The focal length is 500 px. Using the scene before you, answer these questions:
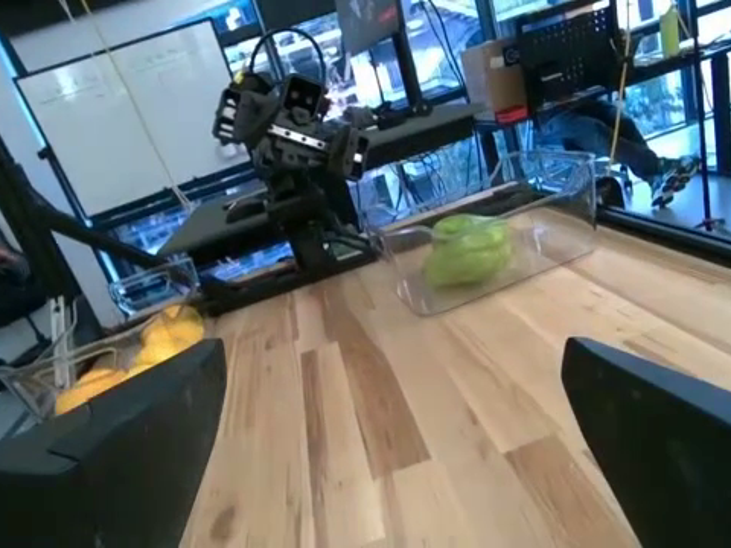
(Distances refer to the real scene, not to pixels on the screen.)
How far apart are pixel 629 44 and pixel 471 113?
6.119 feet

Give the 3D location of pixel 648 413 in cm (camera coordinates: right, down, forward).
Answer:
(4.6, 2.3, 8.1)

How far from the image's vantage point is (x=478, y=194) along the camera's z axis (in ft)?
2.810

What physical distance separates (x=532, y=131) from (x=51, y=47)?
118.45 inches

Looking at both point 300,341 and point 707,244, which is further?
point 300,341

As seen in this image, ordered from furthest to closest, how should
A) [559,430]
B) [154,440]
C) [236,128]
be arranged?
[236,128] > [559,430] > [154,440]

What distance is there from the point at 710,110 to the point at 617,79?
1210 mm

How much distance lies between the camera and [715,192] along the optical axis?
288.9 cm

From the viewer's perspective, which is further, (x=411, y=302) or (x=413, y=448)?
(x=411, y=302)

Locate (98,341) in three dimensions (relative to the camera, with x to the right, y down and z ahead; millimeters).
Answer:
(-381, 97, 691)

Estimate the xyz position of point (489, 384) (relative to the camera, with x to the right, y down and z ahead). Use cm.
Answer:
(10.1, 9.0, 40.3)

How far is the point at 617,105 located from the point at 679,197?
822 millimetres

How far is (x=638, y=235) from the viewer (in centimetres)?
57.6

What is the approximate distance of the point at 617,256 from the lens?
544 millimetres

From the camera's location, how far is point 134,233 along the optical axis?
11.099ft

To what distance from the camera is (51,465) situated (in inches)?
2.20

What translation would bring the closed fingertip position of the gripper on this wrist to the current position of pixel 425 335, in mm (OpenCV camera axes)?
(53, 45, 401)

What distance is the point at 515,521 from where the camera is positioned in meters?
0.281

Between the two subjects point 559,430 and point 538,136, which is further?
point 538,136

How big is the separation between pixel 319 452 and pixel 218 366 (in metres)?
0.312

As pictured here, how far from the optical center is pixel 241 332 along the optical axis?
671 millimetres

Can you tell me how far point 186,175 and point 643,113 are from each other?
123.67 inches

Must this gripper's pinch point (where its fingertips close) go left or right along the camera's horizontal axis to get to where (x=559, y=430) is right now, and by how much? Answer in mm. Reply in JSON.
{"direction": "right", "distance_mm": 123}

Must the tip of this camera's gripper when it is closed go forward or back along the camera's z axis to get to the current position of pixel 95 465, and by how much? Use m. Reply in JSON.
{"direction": "back", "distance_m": 0.049}

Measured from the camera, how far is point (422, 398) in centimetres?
41.3

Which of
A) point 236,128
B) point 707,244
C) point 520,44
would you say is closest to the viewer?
point 707,244

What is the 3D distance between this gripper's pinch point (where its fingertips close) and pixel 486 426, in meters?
0.278
